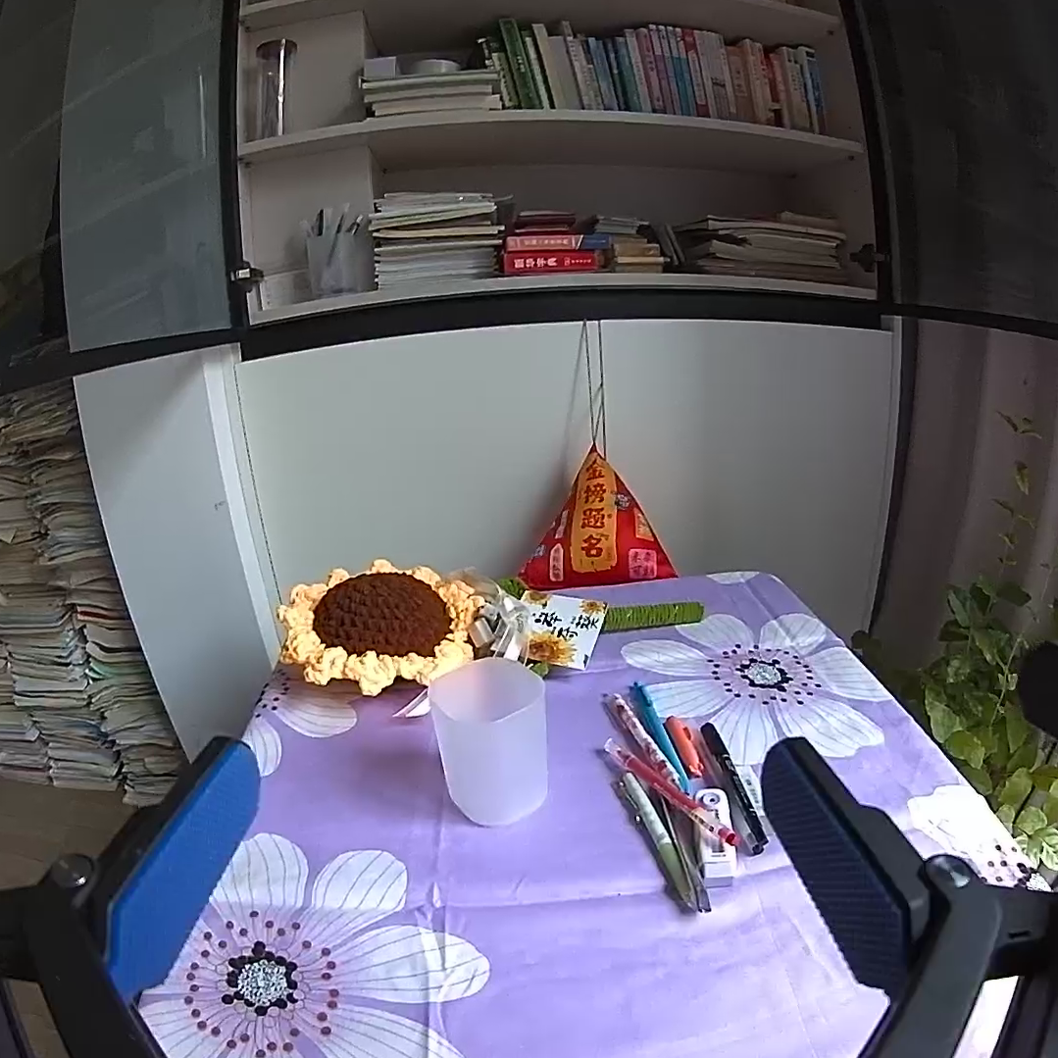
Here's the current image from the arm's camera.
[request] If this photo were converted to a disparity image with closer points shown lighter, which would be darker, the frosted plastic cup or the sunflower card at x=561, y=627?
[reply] The sunflower card.
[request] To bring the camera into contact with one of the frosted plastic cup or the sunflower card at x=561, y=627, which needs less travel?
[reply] The frosted plastic cup.
